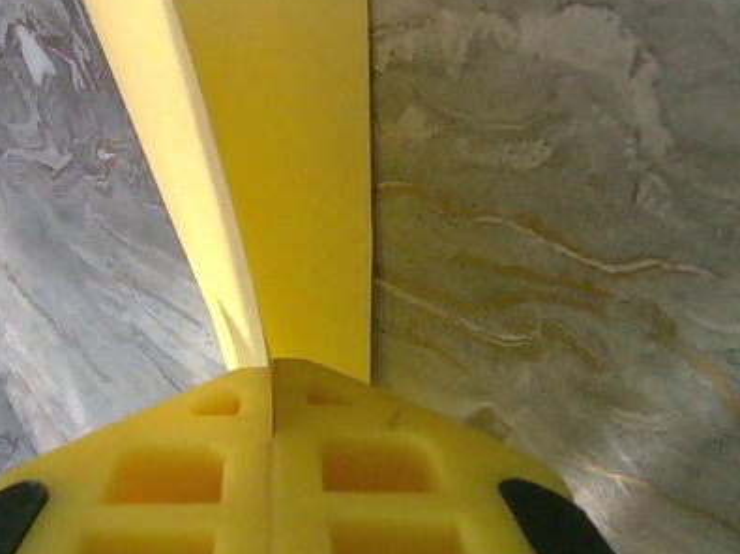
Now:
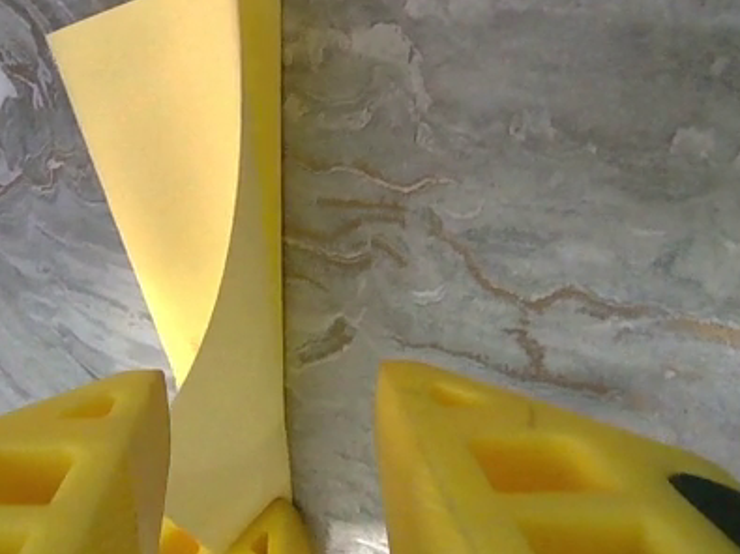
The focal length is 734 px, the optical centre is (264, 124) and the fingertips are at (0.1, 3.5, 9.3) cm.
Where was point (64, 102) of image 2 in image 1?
[108, 83]
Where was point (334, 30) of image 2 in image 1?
[487, 14]
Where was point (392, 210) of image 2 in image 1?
[583, 292]
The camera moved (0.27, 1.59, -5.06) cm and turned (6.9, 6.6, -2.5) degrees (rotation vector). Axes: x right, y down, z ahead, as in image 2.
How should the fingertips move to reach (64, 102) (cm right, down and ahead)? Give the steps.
Same point in image 1: (108, 83)
Lens distortion: small
With the camera's turn undone = (108, 83) rotated by (-6.9, -6.6, 2.5) degrees = (17, 163)
Parallax in y = 163 - 102 = 61 px
Pixels from centre = 163 - 124 = 39 px
Depth = (focal length * move down - pixels from centre * move ahead) / parallax = (734 * 1.59 - 39 * (-5.06)) / 61 = (1167.06 - (-197.34)) / 61 = 1364.4 / 61 = 22.4 cm
Right of the camera = (x - centre x) * depth / focal length = (64 - 264) * 22.4 / 734 = -6.1 cm
Down from the camera = (y - centre y) * depth / focal length = (102 - 124) * 22.4 / 734 = -0.7 cm
From the fingertips = (right, down, depth) - fingertips = (-6.1, -0.7, 22.4) - (0.1, 3.5, 9.3) = (-6.2, -4.2, 13.1) cm
Between the fingers? no
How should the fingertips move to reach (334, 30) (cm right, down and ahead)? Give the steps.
Same point in image 1: (487, 14)
Lens distortion: small
With the camera's turn undone = (487, 14) rotated by (-6.9, -6.6, 2.5) degrees = (398, 113)
Parallax in y = 113 - 30 = 83 px
Pixels from centre = 113 - 124 = -11 px
Depth = (focal length * move down - pixels from centre * move ahead) / parallax = (734 * 1.59 - (-11) * (-5.06)) / 83 = (1167.06 - 55.66) / 83 = 1111.4 / 83 = 13.4 cm
Right of the camera = (x - centre x) * depth / focal length = (334 - 264) * 13.4 / 734 = 1.3 cm
Down from the camera = (y - centre y) * depth / focal length = (30 - 124) * 13.4 / 734 = -1.7 cm
From the fingertips = (right, down, depth) - fingertips = (1.3, -1.7, 13.4) - (0.1, 3.5, 9.3) = (1.2, -5.2, 4.1) cm
Between the fingers? no
